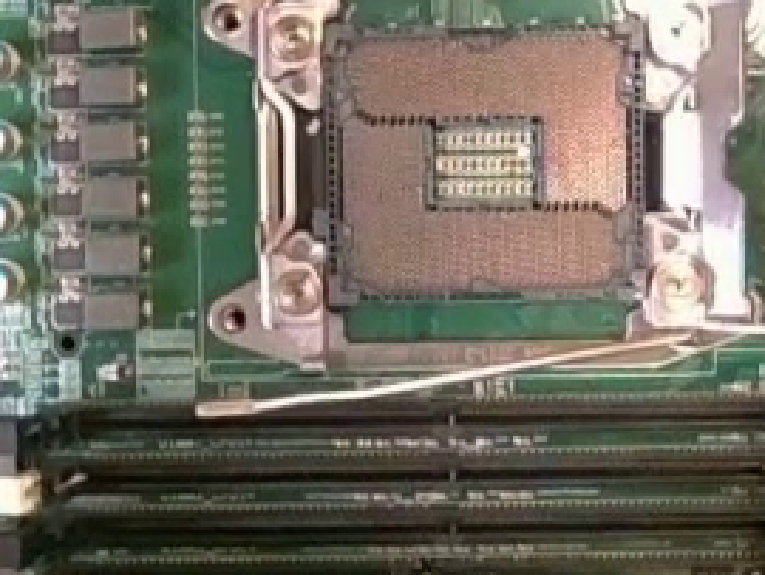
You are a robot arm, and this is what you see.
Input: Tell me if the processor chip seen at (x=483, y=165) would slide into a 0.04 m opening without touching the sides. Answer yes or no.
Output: no
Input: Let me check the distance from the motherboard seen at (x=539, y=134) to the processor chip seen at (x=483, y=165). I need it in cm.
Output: 1.2 cm
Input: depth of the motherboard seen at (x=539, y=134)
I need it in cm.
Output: 20.6 cm
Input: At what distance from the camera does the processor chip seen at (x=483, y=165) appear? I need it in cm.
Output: 20.8 cm
